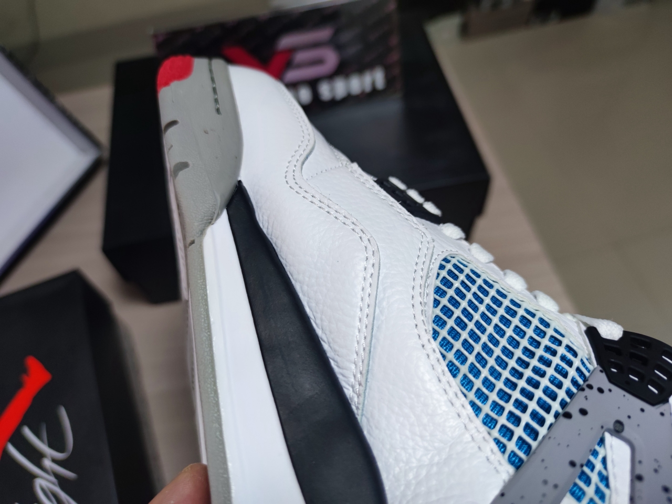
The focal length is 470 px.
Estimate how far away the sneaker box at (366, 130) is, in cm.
52.1
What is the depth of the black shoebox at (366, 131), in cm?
52.1
